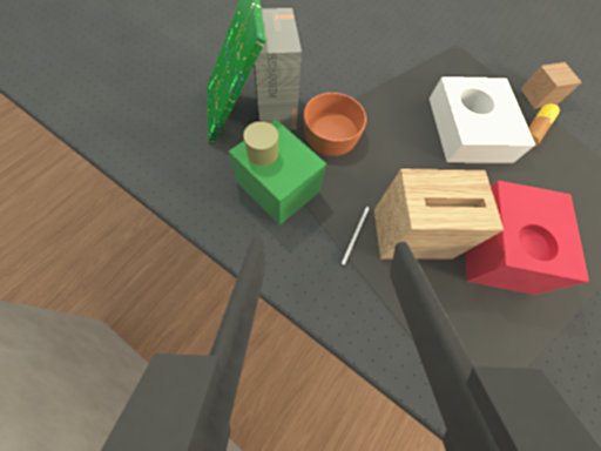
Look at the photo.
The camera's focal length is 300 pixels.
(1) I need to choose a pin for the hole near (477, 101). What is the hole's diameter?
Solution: 40 millimetres
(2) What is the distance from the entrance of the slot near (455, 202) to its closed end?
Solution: 10 millimetres
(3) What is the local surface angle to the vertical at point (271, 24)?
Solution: 90°
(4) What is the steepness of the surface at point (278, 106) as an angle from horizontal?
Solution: 90°
